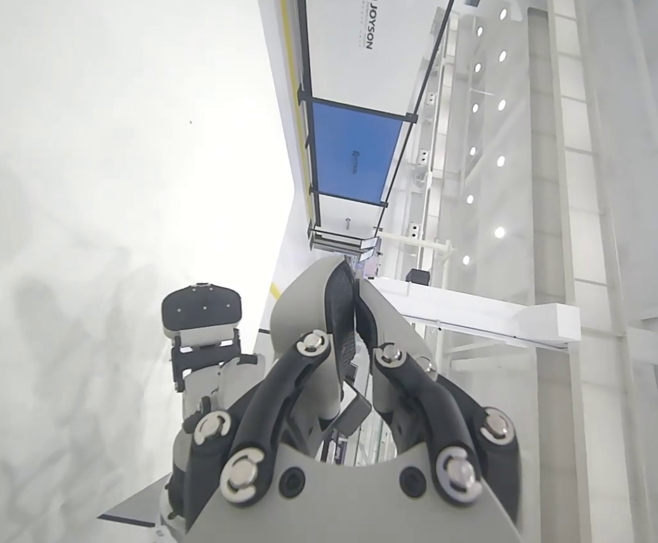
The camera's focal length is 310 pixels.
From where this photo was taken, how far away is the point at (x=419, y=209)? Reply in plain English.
The image puts the point at (x=419, y=209) at a depth of 604 cm.
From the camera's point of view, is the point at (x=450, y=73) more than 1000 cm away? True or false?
false
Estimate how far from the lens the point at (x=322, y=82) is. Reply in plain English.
Relative to the camera, the point at (x=322, y=82) sits at a depth of 250 cm.
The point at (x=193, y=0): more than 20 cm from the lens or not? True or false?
true
